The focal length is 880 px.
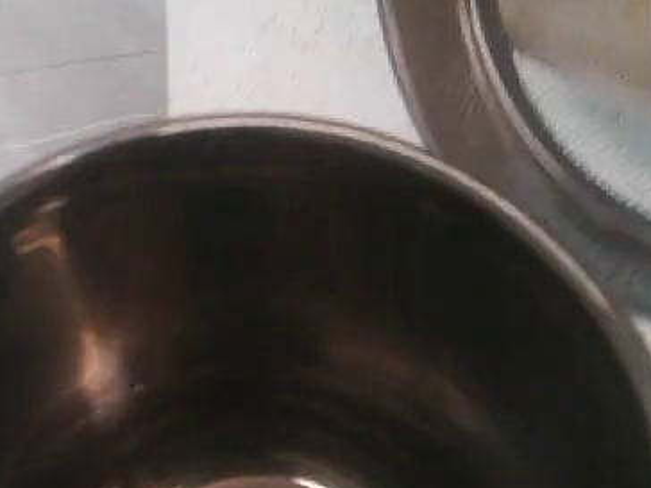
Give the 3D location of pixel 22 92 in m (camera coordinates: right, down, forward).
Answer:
(-0.203, -0.102, 0.573)

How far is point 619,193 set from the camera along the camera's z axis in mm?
313

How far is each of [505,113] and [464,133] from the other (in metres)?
0.02

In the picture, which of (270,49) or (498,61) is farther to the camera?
(270,49)

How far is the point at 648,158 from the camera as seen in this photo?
301 mm

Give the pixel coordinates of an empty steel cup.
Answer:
[245, 404]

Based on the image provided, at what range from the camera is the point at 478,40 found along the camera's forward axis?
0.31 m

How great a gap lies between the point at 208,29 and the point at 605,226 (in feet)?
0.96

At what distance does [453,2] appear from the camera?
305 mm

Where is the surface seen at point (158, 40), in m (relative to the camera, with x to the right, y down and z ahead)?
(-0.121, -0.148, 0.623)

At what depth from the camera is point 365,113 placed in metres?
0.41

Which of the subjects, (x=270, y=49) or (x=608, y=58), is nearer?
(x=608, y=58)

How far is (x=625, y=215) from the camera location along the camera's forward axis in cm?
28.2

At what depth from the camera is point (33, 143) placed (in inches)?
23.37

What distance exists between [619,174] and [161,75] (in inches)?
15.95

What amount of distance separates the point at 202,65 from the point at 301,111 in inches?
3.84

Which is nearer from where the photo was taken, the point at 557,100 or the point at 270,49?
the point at 557,100

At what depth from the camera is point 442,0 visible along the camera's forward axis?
0.30 metres
